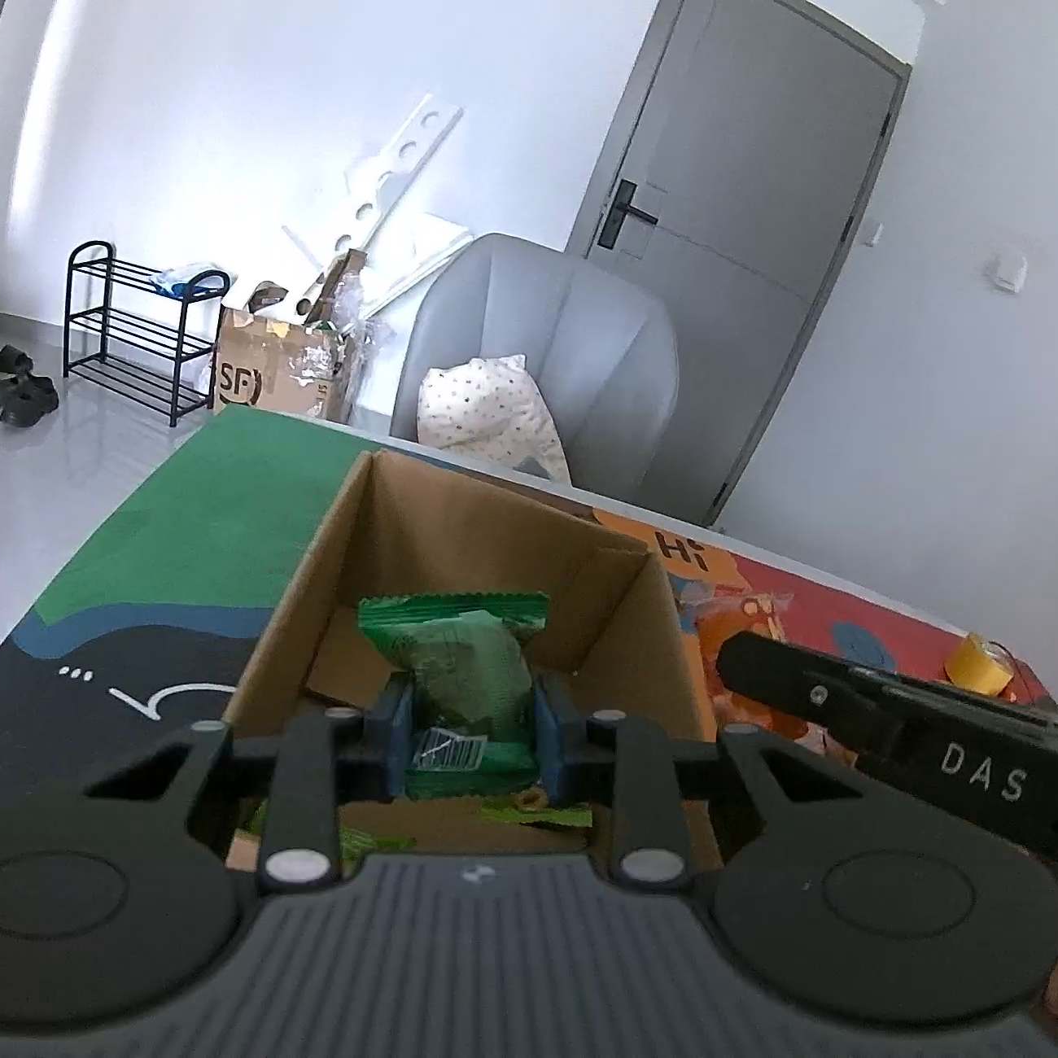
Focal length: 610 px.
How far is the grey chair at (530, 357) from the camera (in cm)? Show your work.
Physical size ≈ 46.4 cm
Edge pixels: (413, 324), (677, 400)
Apparent size = √((677 − 413)² + (400 − 324)²) = 275 px
Distance from the camera = focal length × physical size ÷ apparent size = 610 × 46.4 ÷ 275 = 102.9 cm
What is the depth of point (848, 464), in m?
1.42
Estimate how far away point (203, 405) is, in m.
1.89
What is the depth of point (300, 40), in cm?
135.4
